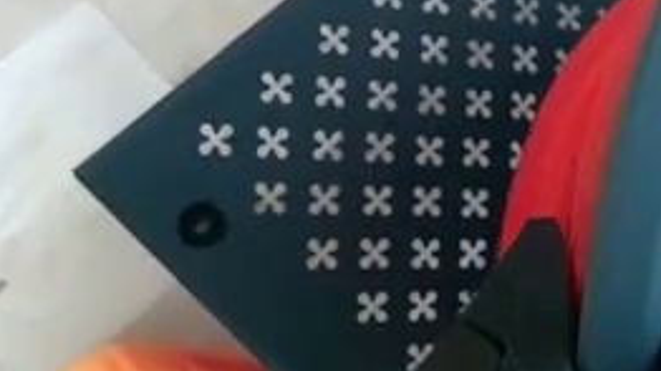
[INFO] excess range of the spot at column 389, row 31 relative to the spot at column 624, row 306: 10.9 cm
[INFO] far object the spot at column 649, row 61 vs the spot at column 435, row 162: the spot at column 435, row 162
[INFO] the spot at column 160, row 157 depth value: 17.1 cm
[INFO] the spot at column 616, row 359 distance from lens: 7.2 cm
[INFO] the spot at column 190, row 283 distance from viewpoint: 17.3 cm
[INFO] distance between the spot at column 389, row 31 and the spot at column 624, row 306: 11.8 cm
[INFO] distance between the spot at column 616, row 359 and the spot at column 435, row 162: 11.2 cm
